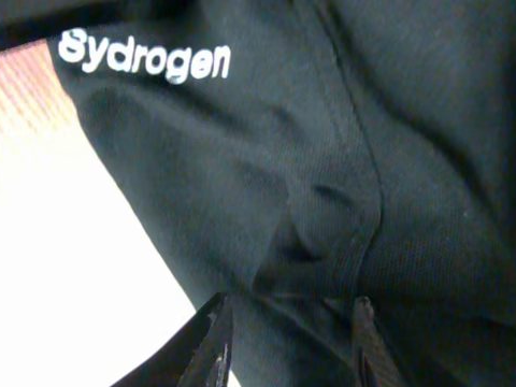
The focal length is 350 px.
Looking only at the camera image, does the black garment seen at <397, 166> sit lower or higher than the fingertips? Higher
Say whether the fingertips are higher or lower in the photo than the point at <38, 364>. Higher
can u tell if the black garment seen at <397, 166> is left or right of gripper Right
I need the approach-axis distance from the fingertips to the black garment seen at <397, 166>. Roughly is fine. 3 centimeters
